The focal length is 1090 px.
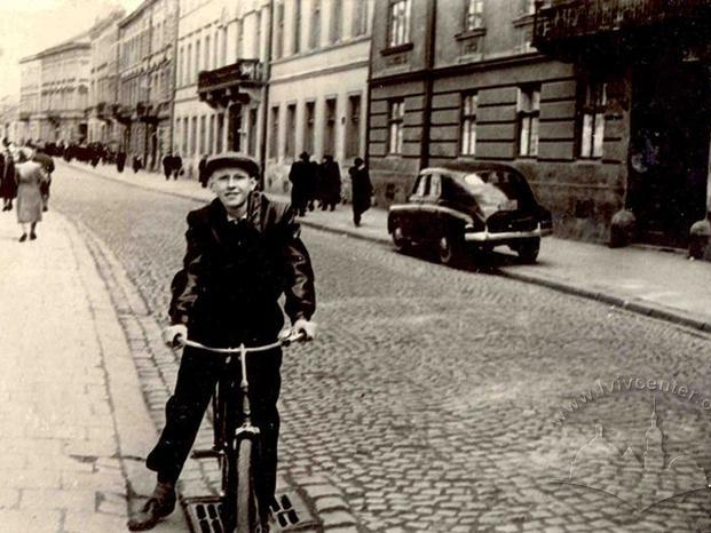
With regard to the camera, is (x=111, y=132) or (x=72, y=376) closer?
(x=72, y=376)

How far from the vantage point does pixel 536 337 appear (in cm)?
1069

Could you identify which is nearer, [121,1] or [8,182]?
[121,1]

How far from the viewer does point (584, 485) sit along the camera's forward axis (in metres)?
5.63

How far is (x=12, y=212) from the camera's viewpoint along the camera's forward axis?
27542 millimetres

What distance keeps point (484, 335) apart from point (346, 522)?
19.5 feet

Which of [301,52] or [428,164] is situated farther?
[301,52]

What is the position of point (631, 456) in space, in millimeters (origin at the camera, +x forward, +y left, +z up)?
(6290, -1591, -1099)

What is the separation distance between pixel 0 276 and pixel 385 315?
5.23 metres

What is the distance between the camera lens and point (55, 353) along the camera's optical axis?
28.4 ft

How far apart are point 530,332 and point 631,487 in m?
5.49

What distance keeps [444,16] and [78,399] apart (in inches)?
939

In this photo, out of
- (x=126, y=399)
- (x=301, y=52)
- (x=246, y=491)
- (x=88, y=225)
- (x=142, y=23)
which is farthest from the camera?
(x=301, y=52)

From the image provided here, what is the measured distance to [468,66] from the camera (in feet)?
90.3

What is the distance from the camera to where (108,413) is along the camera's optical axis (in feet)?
22.3

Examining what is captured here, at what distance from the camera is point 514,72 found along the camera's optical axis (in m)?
25.3

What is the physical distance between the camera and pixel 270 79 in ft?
143

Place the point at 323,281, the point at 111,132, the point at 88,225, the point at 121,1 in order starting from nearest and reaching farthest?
the point at 121,1 < the point at 323,281 < the point at 88,225 < the point at 111,132

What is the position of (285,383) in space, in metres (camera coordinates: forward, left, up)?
(8.21, 0.53, -0.88)

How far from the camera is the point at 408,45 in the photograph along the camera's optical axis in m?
31.1

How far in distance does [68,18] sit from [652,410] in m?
5.88

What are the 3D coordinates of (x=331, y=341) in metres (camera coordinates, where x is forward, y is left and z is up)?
(10.14, 0.22, -0.70)

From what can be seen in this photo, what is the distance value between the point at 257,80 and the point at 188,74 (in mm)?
4431
